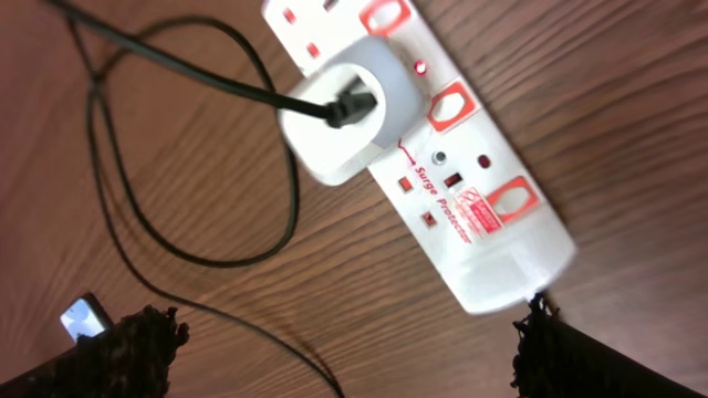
| measured depth of point (686, 88) (mm) | 154 |
| farther from lens, point (477, 129) or point (226, 147) | point (226, 147) |
| depth reading for point (93, 101) (mm) | 302 |
